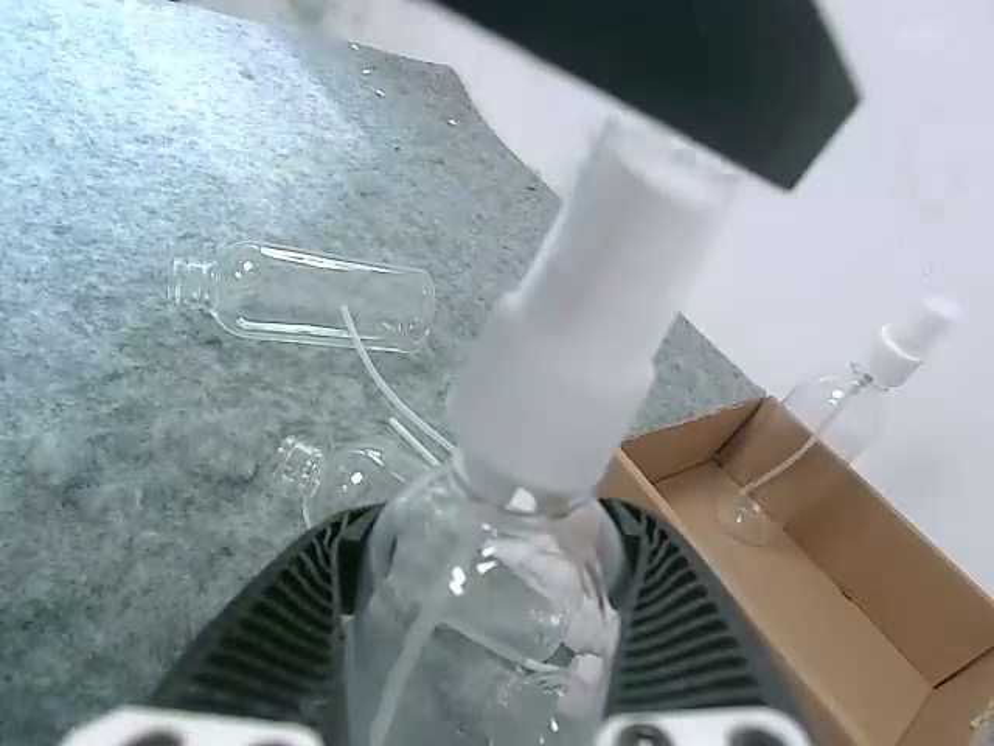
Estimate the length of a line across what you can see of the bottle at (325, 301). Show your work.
True size ≈ 12.8 cm
Edges: (171, 276), (432, 319)
Size in pixels = √((432 − 171)² + (319 − 276)²) = 265 px
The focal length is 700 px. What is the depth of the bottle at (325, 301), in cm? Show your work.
Depth = focal length × true size / size in pixels = 700 × 12.8 / 265 = 33.8 cm
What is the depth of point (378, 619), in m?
0.106
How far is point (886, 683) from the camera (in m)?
0.325
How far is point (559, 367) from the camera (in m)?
0.091
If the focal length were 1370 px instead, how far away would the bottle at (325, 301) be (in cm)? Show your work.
Depth = focal length × true size / size in pixels = 1370 × 12.8 / 265 = 66.2 cm
